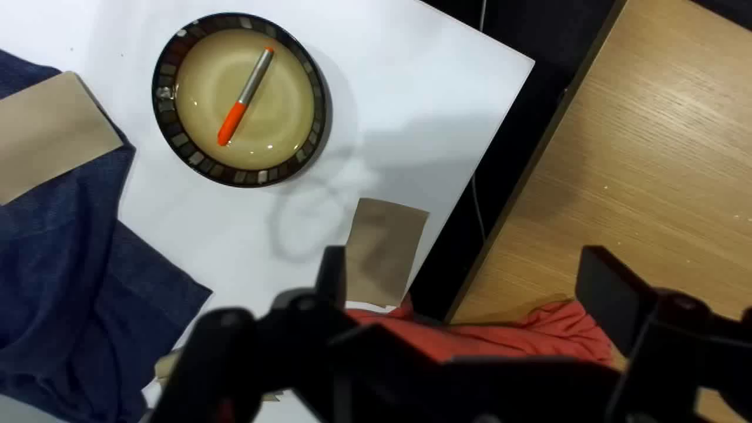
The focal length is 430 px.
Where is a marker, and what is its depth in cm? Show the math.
Location: (245, 97)
Edge pixels: (219, 145), (271, 48)
Size in the image = sqrt((271 - 219)**2 + (145 - 48)**2) = 110 px
True size ~ 13.8 cm
Distance = focal length * true size / size in the image = 430 * 13.8 / 110 = 53.9 cm
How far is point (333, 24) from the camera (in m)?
0.525
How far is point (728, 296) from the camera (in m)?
0.668
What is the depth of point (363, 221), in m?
0.625
